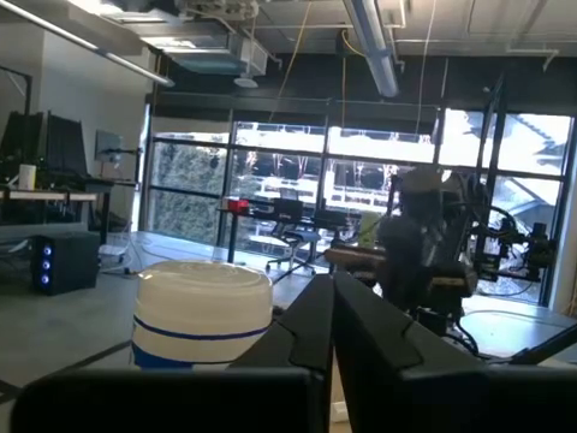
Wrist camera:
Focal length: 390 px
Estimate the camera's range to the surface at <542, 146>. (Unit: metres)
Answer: 4.14
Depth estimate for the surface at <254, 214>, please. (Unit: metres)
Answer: 4.58
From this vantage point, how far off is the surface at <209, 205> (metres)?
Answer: 5.31
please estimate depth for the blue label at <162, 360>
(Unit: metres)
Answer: 0.26
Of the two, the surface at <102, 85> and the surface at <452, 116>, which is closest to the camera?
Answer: surface at <452, 116>
